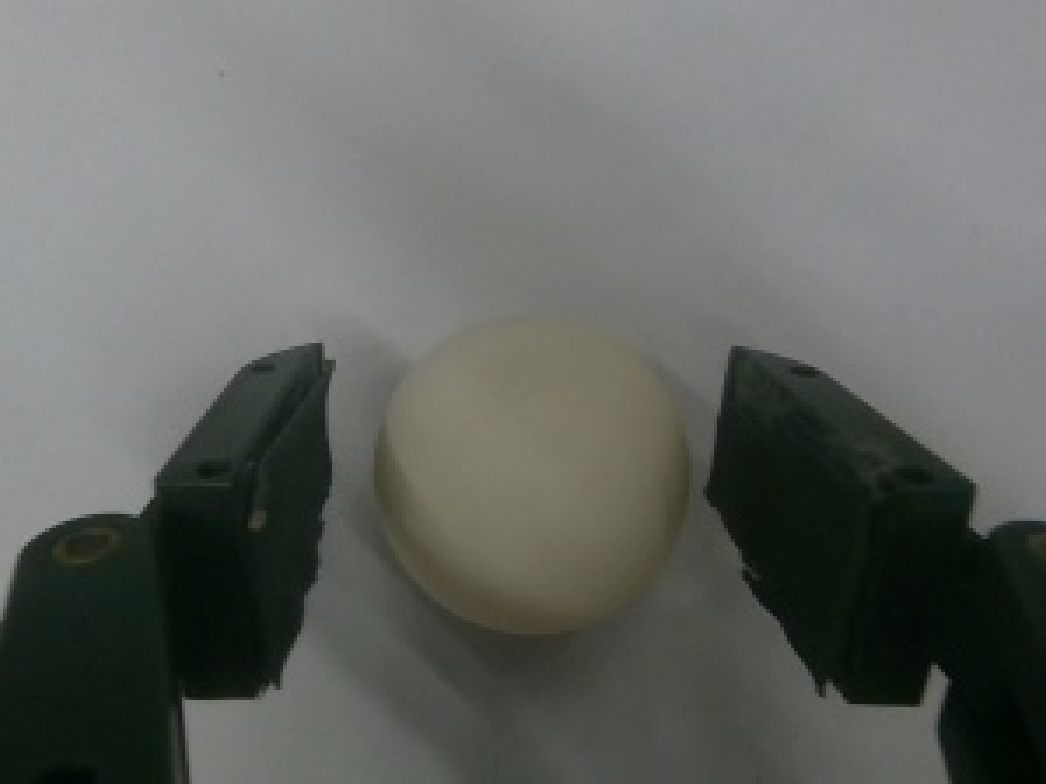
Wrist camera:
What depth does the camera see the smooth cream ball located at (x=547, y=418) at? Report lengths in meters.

0.092 meters

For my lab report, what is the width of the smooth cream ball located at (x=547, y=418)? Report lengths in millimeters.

37 millimeters

